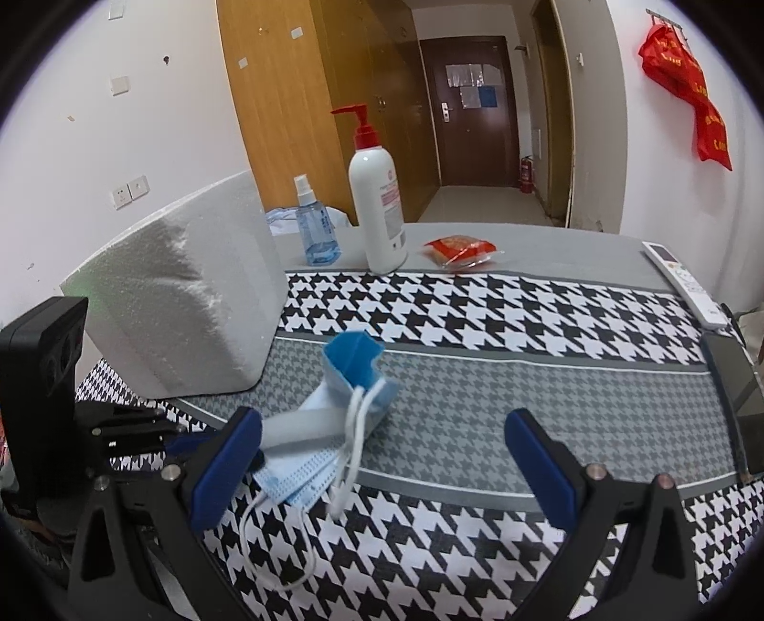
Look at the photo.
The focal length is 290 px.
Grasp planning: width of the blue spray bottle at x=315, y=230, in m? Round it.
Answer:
The blue spray bottle at x=315, y=230 is roughly 0.04 metres across.
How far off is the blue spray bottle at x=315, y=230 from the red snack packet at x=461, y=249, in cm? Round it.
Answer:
The distance from the red snack packet at x=461, y=249 to the blue spray bottle at x=315, y=230 is 19 centimetres.
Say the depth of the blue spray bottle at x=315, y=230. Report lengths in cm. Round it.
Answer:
The blue spray bottle at x=315, y=230 sits 37 centimetres from the camera.
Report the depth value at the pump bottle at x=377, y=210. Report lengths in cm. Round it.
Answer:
The camera sees the pump bottle at x=377, y=210 at a depth of 30 centimetres.
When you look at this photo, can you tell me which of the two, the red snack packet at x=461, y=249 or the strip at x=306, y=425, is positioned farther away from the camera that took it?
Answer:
For the red snack packet at x=461, y=249 versus the strip at x=306, y=425, the deeper object is the red snack packet.
